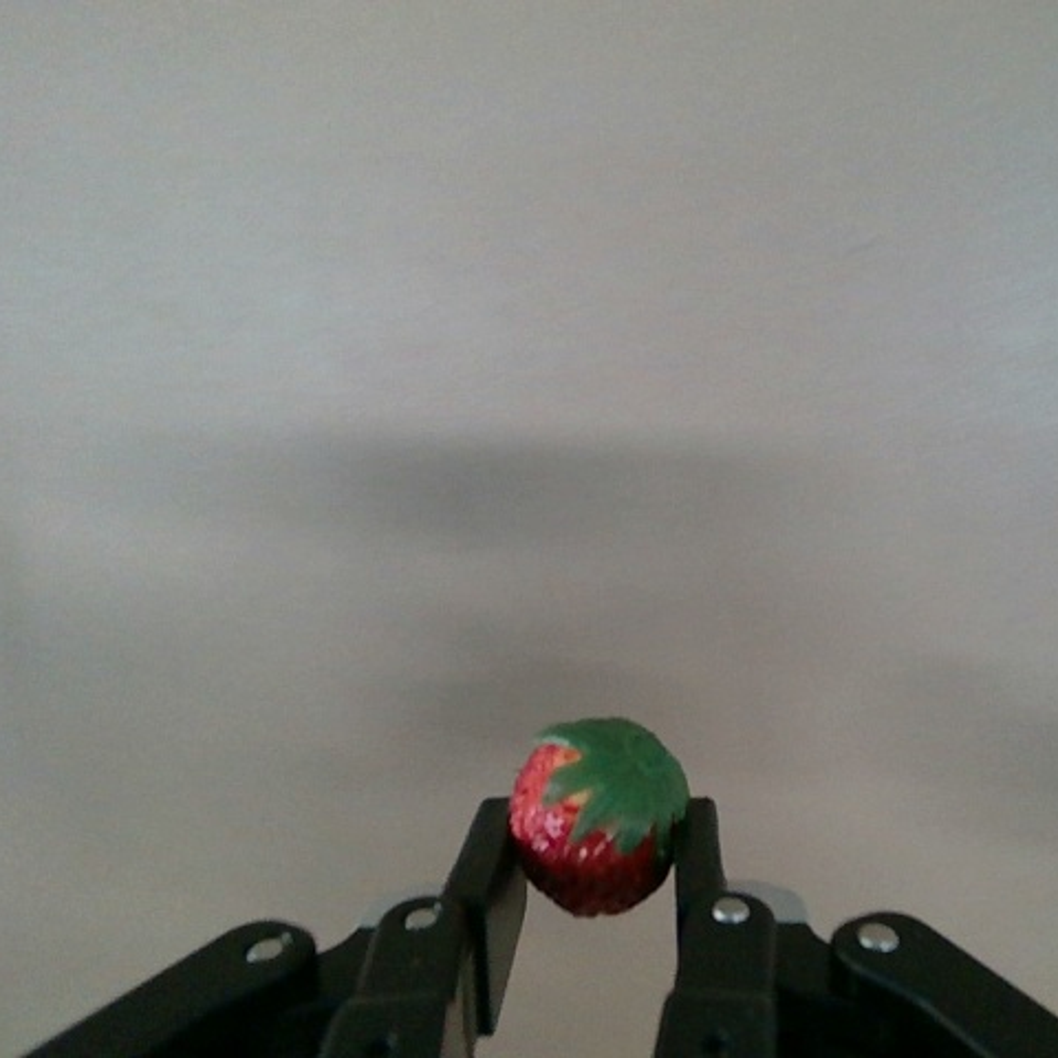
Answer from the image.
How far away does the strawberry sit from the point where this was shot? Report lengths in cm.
13.4 cm

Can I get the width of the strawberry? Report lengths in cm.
2.7 cm

